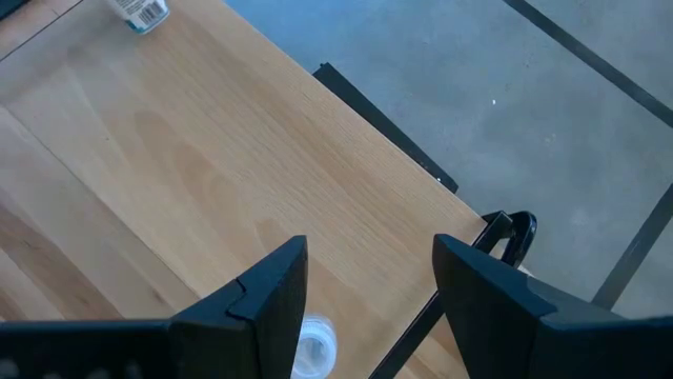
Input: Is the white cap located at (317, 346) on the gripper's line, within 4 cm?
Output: no
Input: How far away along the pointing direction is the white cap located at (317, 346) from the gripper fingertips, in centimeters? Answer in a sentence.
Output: Measured along the approach axis, the fingertips are short of the white cap located at (317, 346) by 5.9 cm.
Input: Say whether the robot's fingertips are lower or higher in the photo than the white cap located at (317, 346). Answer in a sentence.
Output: The robot's fingertips are higher in the photo.
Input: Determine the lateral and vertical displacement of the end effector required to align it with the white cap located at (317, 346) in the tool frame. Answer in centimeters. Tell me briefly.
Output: The gripper should go 2.6 cm left and 10.1 cm down.
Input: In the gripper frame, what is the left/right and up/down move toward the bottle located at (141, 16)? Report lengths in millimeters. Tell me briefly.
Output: The gripper should go 176 mm left and 92 mm up.
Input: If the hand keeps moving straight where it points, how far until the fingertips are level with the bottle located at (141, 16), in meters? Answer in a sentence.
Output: Ignoring sideways offset, the bottle located at (141, 16) is ahead of the fingertips along the tool axis by 0.212 m.
